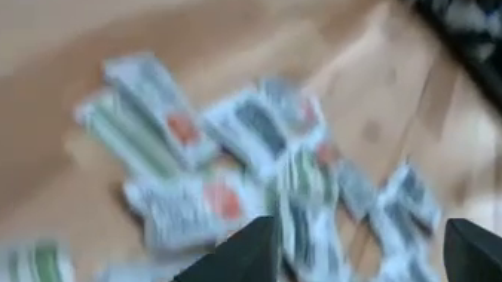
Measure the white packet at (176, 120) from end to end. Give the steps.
Physical size ≈ 6.6 cm
Edge pixels: (120, 56), (212, 160)
Apparent size = √((212 - 120)² + (160 - 56)²) = 139 px
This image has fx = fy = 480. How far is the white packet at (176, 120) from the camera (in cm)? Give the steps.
Distance = focal length × physical size / apparent size = 480 × 6.6 / 139 = 22.8 cm
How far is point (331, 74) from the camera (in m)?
0.390
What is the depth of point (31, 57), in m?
0.193
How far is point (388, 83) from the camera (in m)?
0.475
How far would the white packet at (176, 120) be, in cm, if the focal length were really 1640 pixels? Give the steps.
Distance = focal length × physical size / apparent size = 1640 × 6.6 / 139 = 77.9 cm
